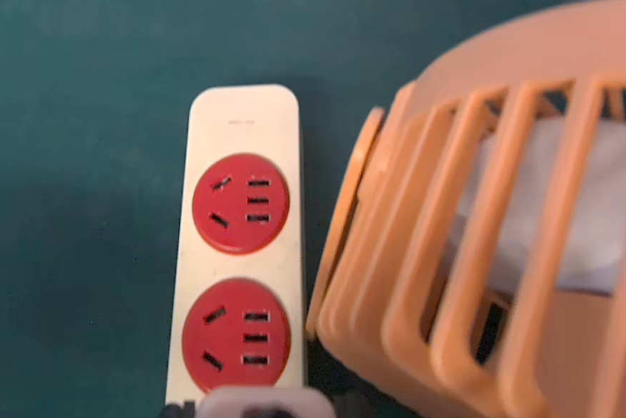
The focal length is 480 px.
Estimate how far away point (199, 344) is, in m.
0.164
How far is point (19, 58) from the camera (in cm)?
26.8
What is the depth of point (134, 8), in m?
0.271
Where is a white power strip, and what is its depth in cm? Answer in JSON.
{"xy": [239, 118], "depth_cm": 20.0}
